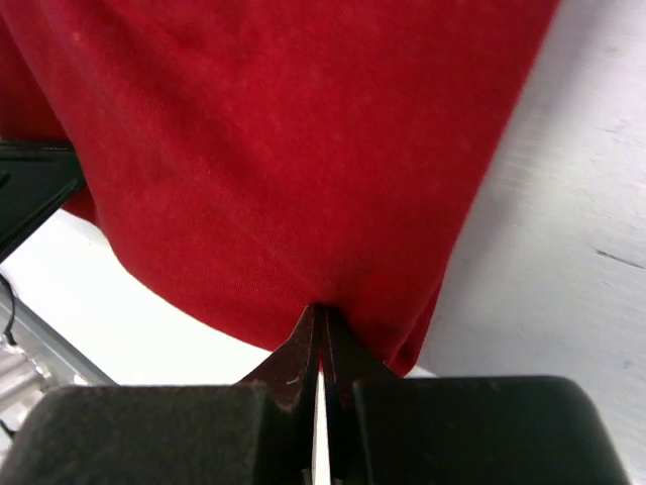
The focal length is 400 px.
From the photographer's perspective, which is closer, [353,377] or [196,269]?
[353,377]

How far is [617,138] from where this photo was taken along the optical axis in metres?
0.08

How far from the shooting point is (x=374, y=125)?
0.10 m

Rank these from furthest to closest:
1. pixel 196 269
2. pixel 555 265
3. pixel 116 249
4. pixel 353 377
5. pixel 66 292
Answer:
pixel 66 292, pixel 116 249, pixel 196 269, pixel 555 265, pixel 353 377

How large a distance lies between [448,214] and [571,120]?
34 millimetres

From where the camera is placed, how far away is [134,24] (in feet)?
0.45

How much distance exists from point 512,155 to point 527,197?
1.1 centimetres

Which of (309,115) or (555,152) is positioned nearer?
(555,152)

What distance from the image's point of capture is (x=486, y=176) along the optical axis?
9.9cm

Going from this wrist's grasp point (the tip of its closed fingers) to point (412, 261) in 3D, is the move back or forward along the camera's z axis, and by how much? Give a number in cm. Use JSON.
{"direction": "back", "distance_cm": 3.4}

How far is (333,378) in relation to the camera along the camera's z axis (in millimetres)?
79

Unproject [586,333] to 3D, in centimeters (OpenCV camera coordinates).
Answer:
(6.9, 2.3, 10.2)

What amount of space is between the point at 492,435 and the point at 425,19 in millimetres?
87

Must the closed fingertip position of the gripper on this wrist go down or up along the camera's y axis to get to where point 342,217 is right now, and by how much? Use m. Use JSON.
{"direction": "up", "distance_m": 0.032}

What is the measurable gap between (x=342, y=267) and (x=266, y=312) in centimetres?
4.6

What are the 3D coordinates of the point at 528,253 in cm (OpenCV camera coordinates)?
(5.3, 0.2, 10.2)

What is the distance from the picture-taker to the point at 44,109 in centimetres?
19.1

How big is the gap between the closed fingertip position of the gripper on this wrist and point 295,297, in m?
0.01

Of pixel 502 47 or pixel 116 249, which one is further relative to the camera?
pixel 116 249

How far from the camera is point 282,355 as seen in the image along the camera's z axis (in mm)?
93

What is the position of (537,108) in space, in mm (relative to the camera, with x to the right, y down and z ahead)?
(47, -31, 87)

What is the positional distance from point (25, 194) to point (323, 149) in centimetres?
15.1

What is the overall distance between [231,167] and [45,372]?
0.43m

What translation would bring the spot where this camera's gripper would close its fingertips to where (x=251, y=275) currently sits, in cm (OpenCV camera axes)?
(-2.6, -1.2, 0.5)

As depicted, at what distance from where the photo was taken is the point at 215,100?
13.1cm

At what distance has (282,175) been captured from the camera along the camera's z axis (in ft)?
0.42

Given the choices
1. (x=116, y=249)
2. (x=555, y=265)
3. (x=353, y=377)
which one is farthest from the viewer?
(x=116, y=249)
